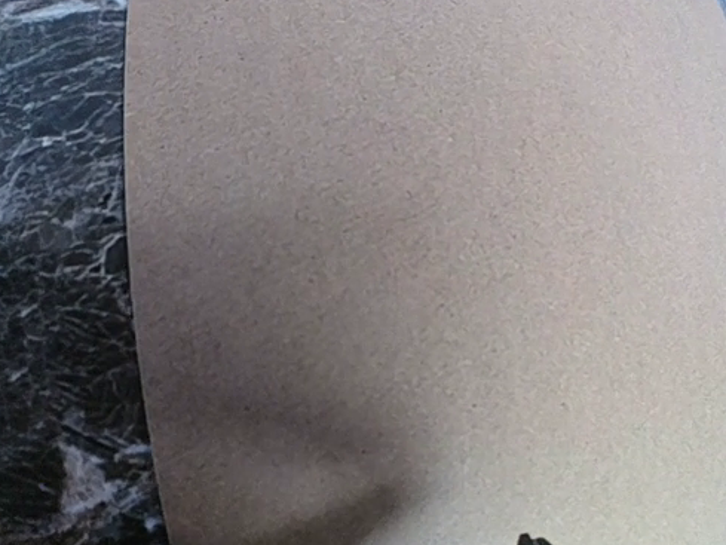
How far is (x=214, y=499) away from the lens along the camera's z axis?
9.7cm

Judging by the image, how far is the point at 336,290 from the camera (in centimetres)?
11.7

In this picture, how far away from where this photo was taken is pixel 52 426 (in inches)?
3.34

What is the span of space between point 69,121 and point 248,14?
0.06 m

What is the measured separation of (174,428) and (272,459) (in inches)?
0.88

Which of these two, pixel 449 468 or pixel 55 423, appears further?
pixel 449 468

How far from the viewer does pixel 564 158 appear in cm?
16.0

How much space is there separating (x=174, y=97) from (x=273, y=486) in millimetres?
91

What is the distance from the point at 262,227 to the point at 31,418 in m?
0.06

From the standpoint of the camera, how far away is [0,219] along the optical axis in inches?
3.39

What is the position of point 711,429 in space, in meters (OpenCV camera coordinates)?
(0.164, 0.070, 0.191)

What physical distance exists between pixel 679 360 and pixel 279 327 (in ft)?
0.55

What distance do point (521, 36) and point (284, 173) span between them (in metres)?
0.11

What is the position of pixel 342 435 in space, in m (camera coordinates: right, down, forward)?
(-0.005, 0.037, 0.111)

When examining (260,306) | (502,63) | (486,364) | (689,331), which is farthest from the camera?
(689,331)

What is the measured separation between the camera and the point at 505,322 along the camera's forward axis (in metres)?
0.14

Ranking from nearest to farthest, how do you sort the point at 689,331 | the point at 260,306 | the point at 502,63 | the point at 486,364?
the point at 260,306 < the point at 486,364 < the point at 502,63 < the point at 689,331

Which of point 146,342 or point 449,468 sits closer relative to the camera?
point 146,342

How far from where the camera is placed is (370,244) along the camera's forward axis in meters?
0.12

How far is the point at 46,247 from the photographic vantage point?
3.56 inches

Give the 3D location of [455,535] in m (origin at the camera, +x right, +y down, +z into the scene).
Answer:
(0.025, 0.068, 0.120)

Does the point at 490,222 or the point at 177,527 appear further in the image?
the point at 490,222

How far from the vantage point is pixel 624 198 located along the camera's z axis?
0.568 ft
